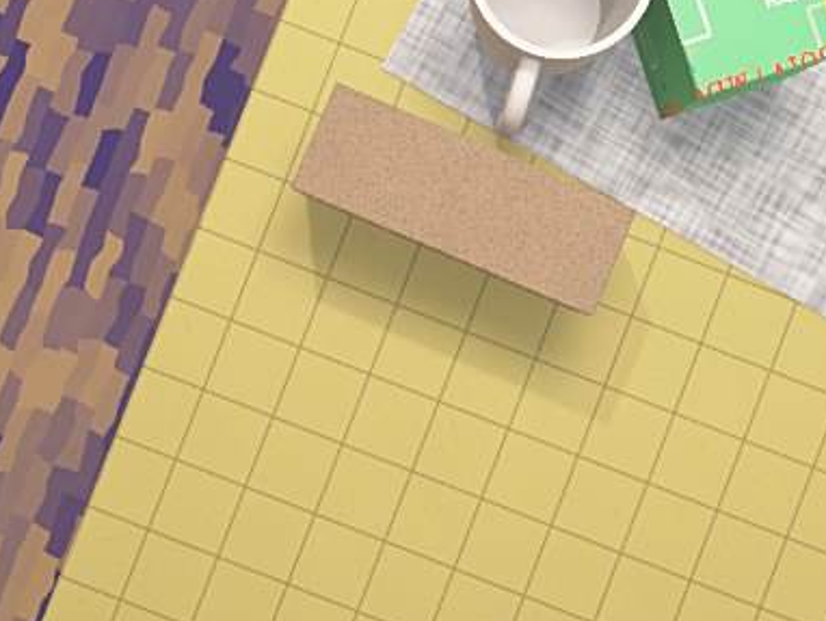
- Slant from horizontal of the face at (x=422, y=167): 0°
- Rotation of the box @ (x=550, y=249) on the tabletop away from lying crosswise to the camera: 23°
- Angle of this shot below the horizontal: 87°
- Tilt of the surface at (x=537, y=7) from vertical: 90°
